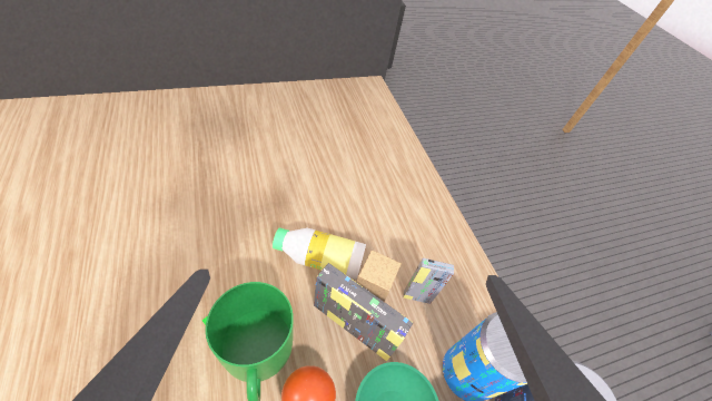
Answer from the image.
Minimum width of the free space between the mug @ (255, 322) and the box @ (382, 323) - 38 millimeters
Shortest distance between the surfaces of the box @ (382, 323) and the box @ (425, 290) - 61 millimeters
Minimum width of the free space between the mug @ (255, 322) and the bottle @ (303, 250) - 64 millimeters
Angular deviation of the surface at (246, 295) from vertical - 1 deg
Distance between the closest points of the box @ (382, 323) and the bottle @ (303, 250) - 21 millimeters
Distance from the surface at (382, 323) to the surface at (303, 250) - 146 millimeters
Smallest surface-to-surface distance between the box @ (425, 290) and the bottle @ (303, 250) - 68 millimeters
